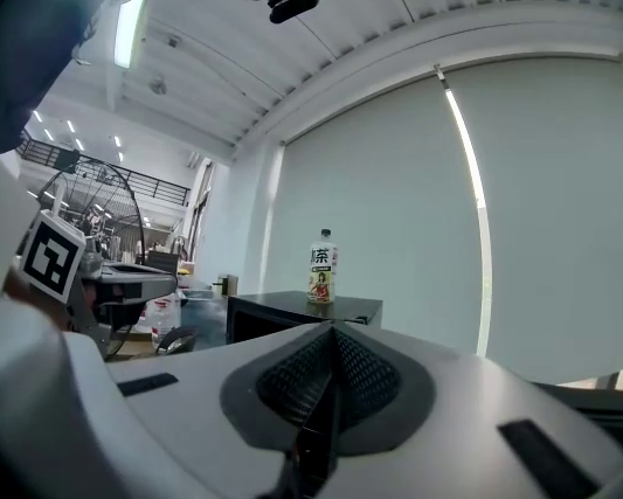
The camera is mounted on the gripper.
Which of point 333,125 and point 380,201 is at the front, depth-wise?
Point 380,201, by the look of it.

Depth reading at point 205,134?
2.25 m from the camera.

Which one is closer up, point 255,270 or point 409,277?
Point 409,277 is closer.

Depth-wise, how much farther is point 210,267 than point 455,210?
I'd say 1.76 m.

